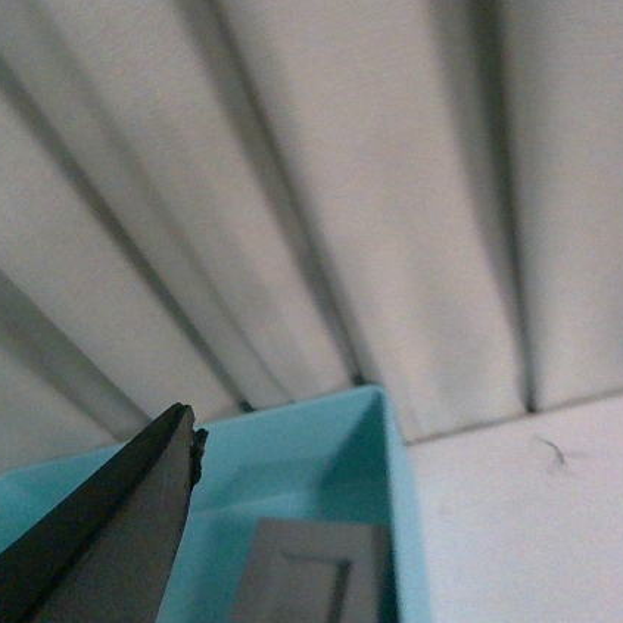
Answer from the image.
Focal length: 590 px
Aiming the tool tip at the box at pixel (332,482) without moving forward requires 3 centimeters to the left and 28 centimeters down.
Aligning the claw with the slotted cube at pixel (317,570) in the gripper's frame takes 3 centimeters to the left and 23 centimeters down.
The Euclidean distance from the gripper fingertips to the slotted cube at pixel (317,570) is 27 centimeters.
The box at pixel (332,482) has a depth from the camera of 44 centimeters.
